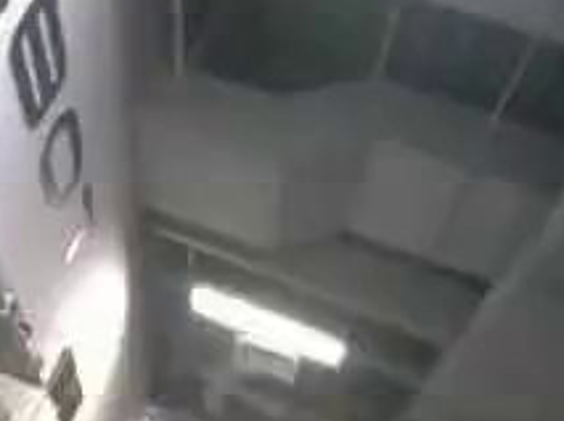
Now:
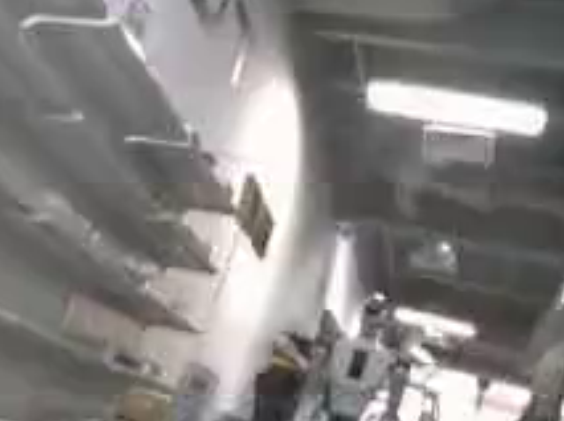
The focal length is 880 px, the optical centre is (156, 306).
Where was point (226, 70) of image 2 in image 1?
[61, 248]
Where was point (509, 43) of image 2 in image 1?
[322, 280]
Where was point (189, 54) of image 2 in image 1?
[27, 227]
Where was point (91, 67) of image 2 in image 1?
out of view
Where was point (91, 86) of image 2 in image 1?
out of view
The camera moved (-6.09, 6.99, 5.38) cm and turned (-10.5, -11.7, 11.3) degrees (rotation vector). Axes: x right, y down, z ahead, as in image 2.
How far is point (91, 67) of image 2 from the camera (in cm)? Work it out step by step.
In image 1: out of view, so can't triangulate
Estimated depth ≈ 294.3 cm
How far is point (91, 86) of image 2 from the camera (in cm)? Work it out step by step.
In image 1: out of view, so can't triangulate
Estimated depth ≈ 308.6 cm
